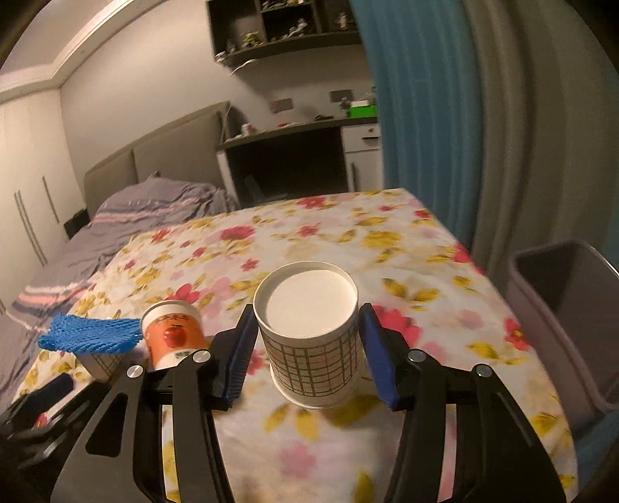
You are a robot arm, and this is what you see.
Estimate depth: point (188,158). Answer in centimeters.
143.9 centimeters from the camera.
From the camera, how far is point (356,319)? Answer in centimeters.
The camera is 11.1 centimeters from point (356,319).
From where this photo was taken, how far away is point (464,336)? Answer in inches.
About 7.2 inches from the camera.
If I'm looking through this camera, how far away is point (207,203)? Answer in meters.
Point (207,203) sits about 1.240 meters away.
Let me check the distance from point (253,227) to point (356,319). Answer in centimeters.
My estimate is 39.3 centimeters.
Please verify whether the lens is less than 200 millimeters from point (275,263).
no
